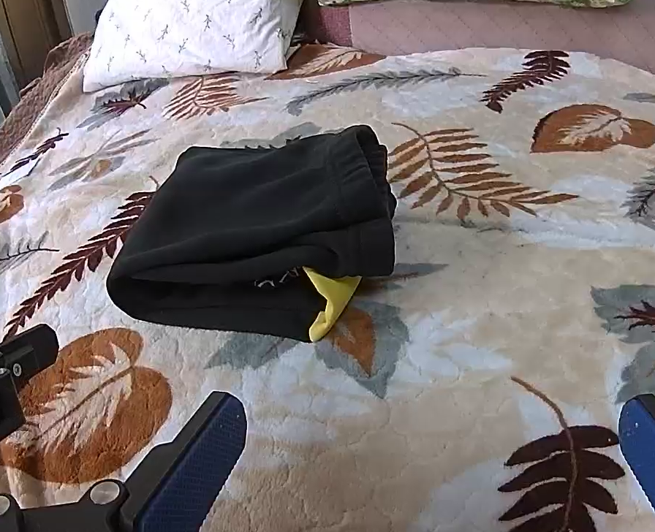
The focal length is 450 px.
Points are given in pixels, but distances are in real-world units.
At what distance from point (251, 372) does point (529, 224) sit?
21.1 centimetres

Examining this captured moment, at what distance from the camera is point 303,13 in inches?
25.12

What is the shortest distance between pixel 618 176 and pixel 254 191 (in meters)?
0.297

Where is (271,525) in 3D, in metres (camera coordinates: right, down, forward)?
(-0.032, 0.118, 0.183)

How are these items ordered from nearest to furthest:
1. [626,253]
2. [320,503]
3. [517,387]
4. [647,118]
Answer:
[320,503], [517,387], [626,253], [647,118]

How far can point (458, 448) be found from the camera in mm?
193

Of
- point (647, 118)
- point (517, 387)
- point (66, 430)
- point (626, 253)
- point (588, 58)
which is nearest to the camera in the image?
point (517, 387)

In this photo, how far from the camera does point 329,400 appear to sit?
22.7cm

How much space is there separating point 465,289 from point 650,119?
34.2 centimetres

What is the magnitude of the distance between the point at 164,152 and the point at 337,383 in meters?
0.354

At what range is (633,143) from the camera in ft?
1.156

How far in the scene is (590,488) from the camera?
0.159m

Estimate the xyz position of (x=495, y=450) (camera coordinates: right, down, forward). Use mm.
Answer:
(75, 88, 188)

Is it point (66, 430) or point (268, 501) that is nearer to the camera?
point (268, 501)

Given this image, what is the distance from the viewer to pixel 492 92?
0.466 metres

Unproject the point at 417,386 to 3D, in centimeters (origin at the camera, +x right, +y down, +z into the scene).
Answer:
(4.5, 6.3, 22.3)

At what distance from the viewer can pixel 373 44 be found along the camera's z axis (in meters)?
0.624

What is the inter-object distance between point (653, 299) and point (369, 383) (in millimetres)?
184

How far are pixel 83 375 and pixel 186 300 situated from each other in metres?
0.091

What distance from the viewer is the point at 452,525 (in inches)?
6.56

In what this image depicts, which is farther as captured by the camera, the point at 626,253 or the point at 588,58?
the point at 588,58

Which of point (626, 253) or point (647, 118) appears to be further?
point (647, 118)

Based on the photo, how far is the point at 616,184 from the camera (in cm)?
31.4
